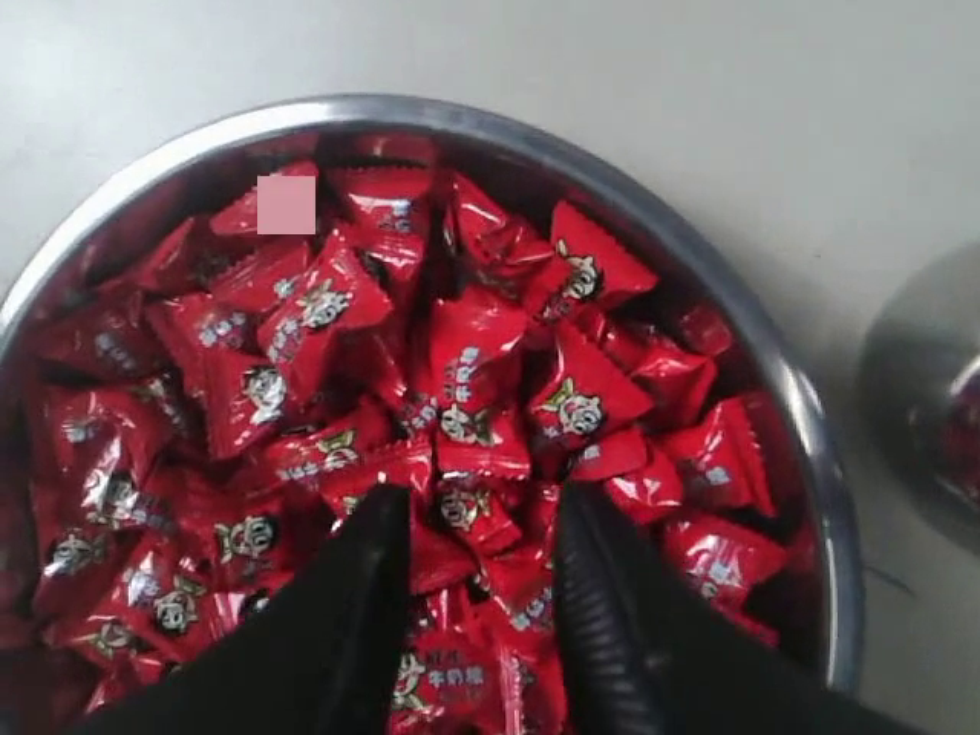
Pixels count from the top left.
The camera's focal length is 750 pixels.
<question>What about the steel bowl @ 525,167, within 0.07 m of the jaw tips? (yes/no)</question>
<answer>no</answer>
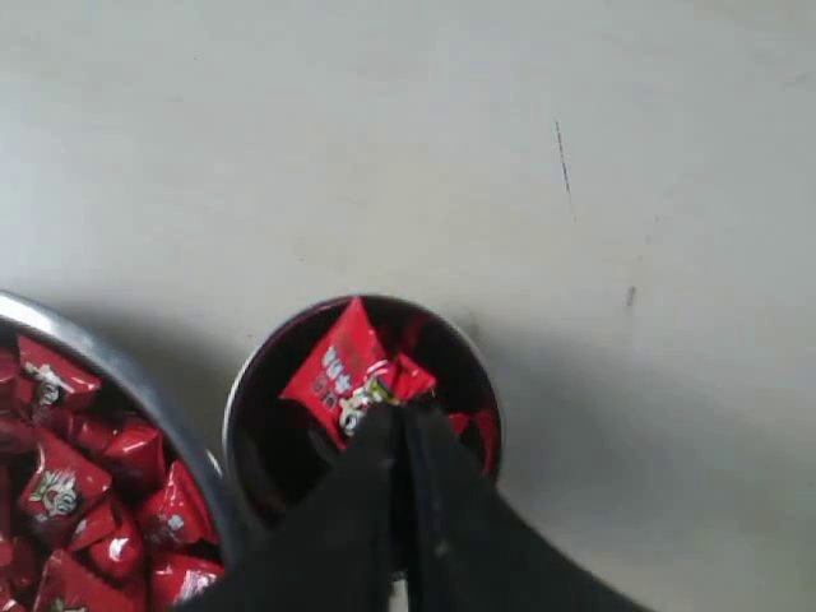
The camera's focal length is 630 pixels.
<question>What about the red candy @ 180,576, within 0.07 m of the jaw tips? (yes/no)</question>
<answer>no</answer>
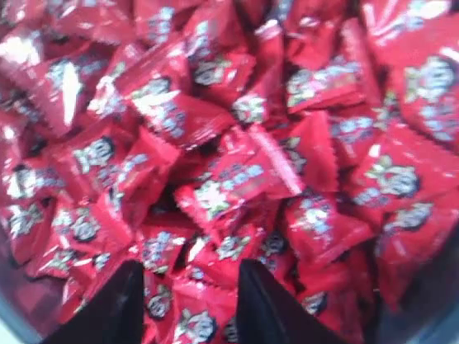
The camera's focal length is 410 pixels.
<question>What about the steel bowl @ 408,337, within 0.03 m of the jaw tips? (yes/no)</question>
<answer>no</answer>
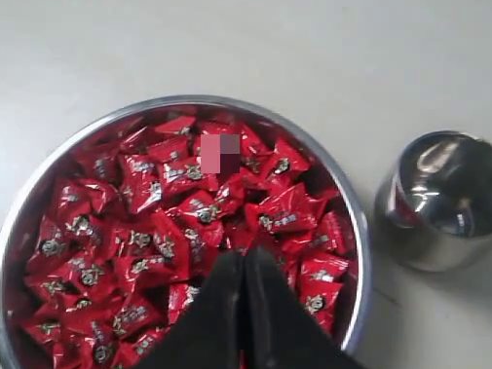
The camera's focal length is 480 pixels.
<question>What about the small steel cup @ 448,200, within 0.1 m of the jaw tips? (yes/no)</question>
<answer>no</answer>
